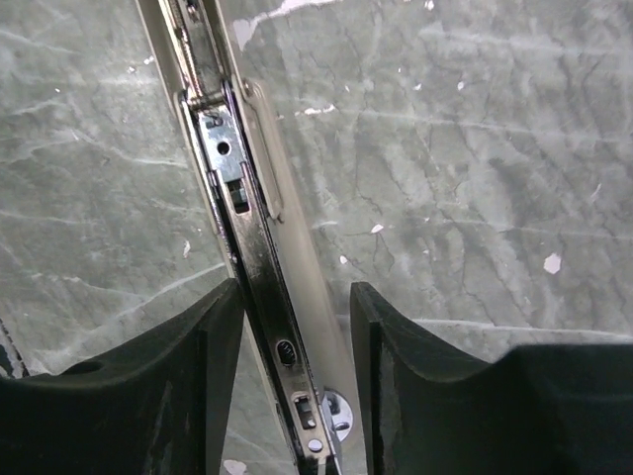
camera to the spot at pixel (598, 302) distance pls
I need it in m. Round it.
0.17 metres

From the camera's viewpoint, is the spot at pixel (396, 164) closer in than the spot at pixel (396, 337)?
No

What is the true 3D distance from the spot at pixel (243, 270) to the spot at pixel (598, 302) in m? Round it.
0.14 metres

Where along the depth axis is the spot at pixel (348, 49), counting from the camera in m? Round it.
0.15 metres

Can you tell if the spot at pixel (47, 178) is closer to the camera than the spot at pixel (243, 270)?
No

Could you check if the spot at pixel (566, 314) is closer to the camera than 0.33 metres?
Yes

